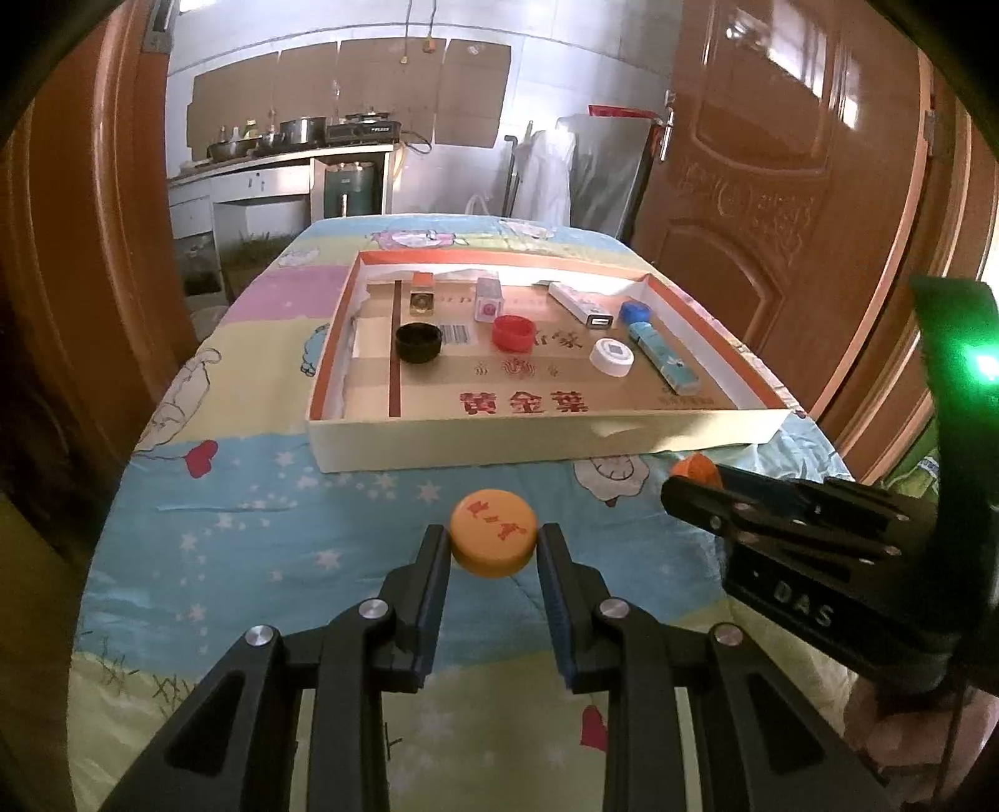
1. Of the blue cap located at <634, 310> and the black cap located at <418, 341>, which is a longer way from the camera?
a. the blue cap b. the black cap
a. the blue cap
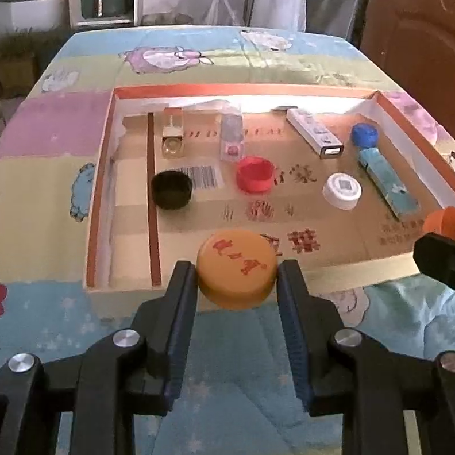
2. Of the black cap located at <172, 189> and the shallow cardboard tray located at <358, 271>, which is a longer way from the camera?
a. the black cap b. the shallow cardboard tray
a. the black cap
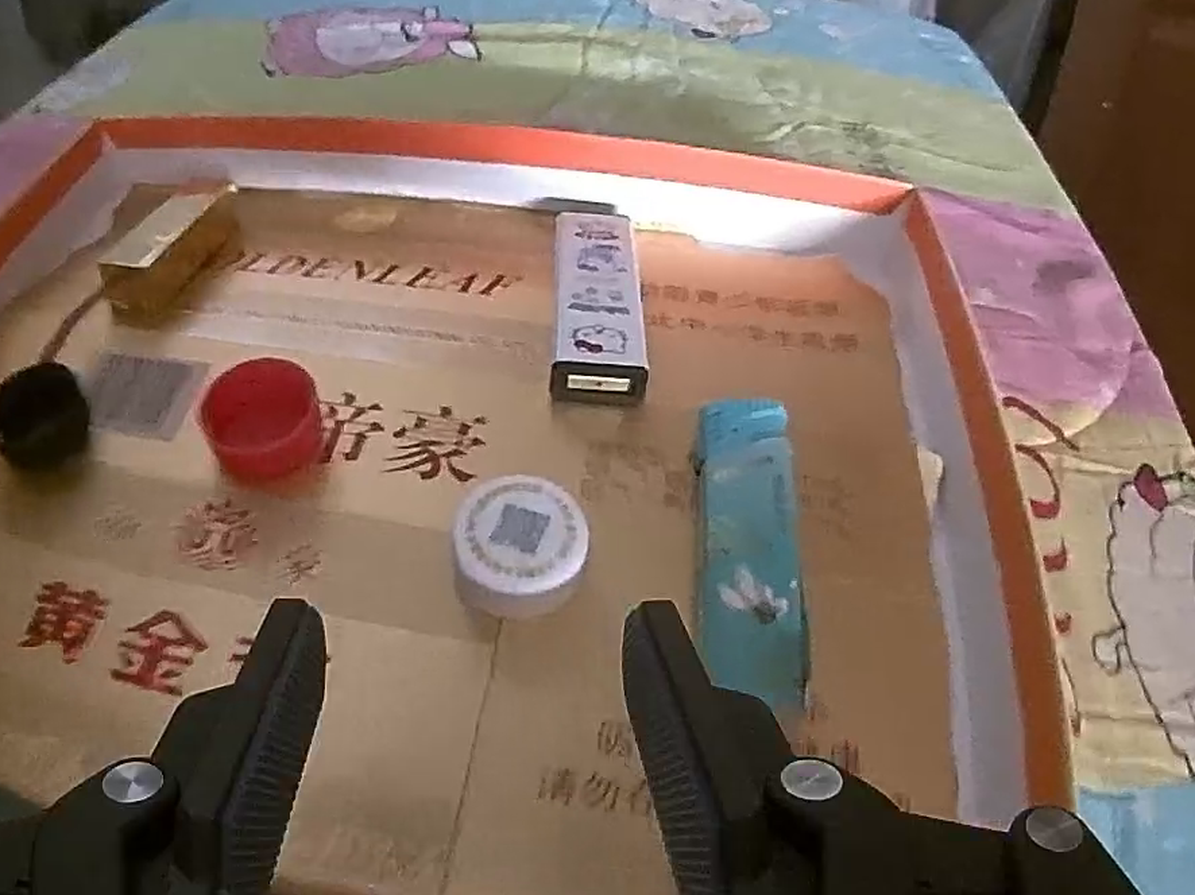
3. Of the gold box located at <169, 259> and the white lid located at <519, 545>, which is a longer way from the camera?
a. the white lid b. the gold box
b. the gold box
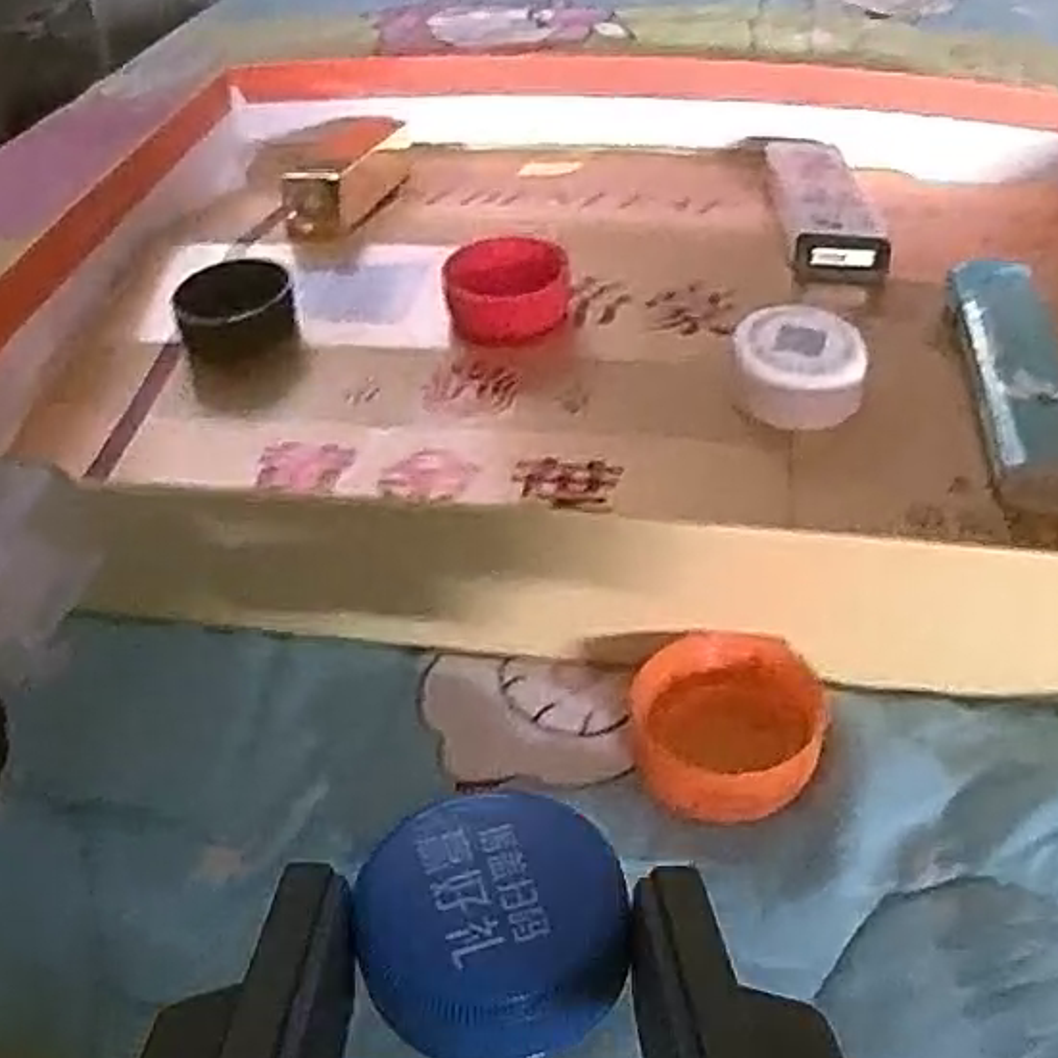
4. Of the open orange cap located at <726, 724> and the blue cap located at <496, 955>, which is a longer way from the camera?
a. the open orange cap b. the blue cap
a. the open orange cap
